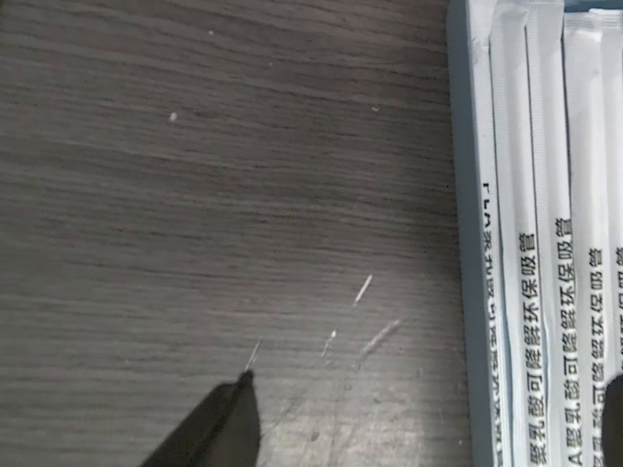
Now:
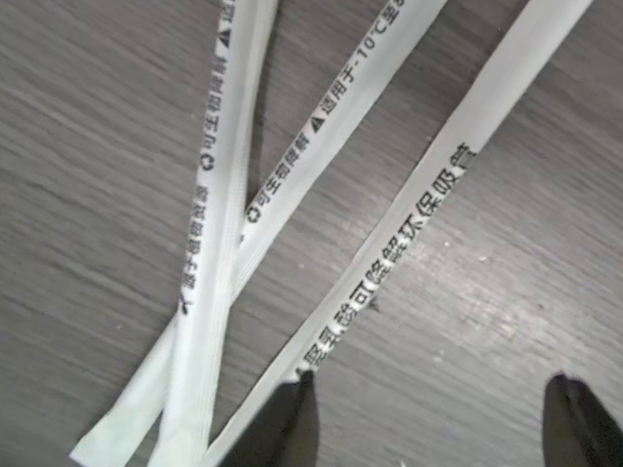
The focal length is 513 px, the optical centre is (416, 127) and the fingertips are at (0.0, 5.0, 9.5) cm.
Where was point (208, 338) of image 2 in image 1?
out of view
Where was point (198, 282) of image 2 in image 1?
out of view
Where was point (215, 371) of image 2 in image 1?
out of view
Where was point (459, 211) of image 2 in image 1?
out of view
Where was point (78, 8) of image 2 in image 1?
out of view
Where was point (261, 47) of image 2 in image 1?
out of view
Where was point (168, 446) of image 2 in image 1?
out of view
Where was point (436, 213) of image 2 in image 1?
out of view
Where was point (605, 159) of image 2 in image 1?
[65, 190]
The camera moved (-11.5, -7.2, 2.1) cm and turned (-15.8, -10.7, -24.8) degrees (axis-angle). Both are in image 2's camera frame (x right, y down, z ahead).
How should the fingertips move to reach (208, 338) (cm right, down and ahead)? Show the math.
Same point in image 1: out of view, so can't triangulate
Estimated depth: about 13.8 cm
Right of the camera: about -5.6 cm
Down from the camera: about 5.3 cm
From the fingertips = (right, down, depth) - fingertips = (-5.6, 5.3, 13.8) - (0.0, 5.0, 9.5) = (-5.6, 0.3, 4.3) cm
Between the fingers? no
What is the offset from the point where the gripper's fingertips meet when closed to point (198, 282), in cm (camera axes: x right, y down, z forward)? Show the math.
Same point in image 1: out of view, so can't triangulate
Estimated depth: about 13.1 cm
Right of the camera: about -5.6 cm
Down from the camera: about 3.7 cm
From the fingertips = (right, down, depth) - fingertips = (-5.6, 3.7, 13.1) - (0.0, 5.0, 9.5) = (-5.6, -1.3, 3.6) cm
Between the fingers? no
